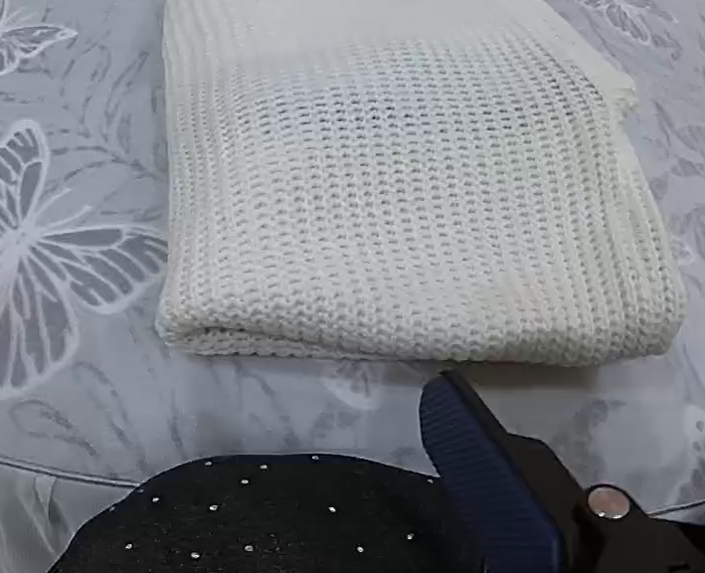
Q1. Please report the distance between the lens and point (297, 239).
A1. 8.9 inches

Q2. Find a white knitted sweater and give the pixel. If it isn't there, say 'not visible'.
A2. (390, 172)

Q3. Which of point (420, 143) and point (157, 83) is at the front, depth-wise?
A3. point (420, 143)

